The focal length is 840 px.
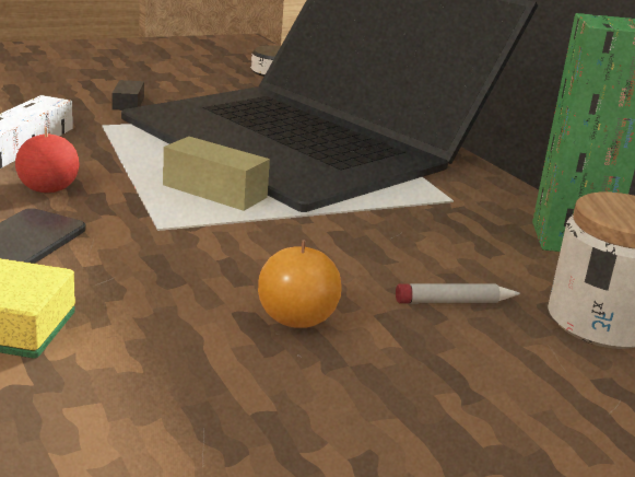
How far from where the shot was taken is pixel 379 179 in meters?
0.936

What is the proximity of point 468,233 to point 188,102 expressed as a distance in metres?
0.465

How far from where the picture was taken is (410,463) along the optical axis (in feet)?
1.771

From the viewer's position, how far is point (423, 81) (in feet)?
3.508

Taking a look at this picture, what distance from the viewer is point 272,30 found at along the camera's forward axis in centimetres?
284.3

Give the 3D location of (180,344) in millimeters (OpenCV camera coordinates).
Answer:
(-103, 79, 637)

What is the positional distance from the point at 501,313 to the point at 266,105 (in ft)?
1.779

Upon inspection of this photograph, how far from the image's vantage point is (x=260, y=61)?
132.7cm

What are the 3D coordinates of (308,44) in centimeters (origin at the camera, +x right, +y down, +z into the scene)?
(-1.3, -27.9, 120.5)

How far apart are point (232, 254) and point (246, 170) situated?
107mm

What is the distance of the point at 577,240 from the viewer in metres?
0.669

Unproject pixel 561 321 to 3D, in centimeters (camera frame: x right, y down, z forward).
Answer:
(19.9, 6.7, 69.8)

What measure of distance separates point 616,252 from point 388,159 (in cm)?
39.3

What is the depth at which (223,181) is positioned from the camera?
2.818 ft

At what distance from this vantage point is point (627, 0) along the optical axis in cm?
119.4

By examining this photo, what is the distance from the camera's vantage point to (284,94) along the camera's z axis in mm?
1200
